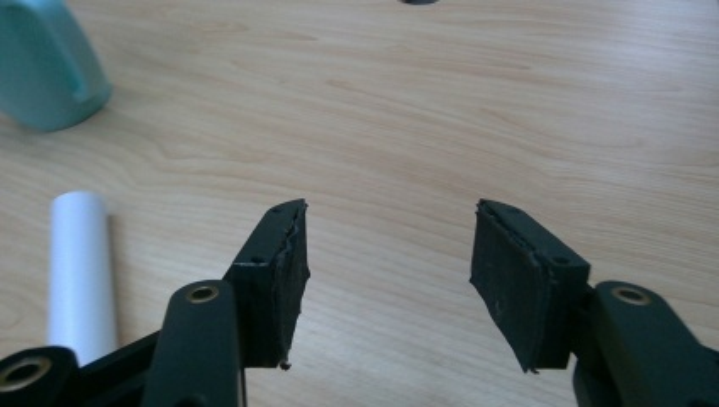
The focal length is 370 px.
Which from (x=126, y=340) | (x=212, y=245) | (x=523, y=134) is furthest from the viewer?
(x=523, y=134)

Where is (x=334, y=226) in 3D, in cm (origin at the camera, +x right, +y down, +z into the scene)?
(-1.3, 1.3, 20.7)

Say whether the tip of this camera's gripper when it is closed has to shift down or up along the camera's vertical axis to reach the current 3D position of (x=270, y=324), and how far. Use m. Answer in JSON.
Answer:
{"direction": "down", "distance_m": 0.018}

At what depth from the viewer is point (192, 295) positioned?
0.069m

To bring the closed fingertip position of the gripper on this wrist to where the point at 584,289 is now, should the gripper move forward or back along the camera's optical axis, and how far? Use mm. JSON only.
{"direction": "back", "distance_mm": 43}

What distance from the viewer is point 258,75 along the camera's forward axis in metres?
0.297

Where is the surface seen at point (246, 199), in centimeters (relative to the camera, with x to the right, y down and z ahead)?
(-6.7, -0.2, 22.2)

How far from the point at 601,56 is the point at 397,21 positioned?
16.7 cm

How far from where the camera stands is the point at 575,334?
7.1 centimetres

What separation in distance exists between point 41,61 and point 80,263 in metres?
0.152

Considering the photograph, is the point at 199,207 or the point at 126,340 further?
the point at 199,207

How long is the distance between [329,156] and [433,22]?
7.00 inches

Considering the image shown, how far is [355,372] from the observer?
0.529 ft

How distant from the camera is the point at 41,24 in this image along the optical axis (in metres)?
0.227

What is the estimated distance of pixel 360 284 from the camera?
18.5cm

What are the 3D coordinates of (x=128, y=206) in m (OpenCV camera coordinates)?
(-0.142, 0.002, 0.226)

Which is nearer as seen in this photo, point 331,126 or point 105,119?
point 331,126

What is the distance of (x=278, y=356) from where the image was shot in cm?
7.6

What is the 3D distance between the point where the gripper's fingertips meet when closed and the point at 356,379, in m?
0.085

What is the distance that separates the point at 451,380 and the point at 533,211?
0.102 m

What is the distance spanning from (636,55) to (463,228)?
8.40 inches

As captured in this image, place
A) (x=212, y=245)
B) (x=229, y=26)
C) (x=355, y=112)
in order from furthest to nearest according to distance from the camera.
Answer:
(x=229, y=26), (x=355, y=112), (x=212, y=245)

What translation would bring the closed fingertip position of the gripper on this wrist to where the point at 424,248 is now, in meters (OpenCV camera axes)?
(0.026, 0.017, 0.082)

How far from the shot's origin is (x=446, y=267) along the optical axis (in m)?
0.187

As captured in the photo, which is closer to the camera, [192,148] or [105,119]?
[192,148]

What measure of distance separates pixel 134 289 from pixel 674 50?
1.313ft

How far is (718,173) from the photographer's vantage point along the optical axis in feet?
0.683
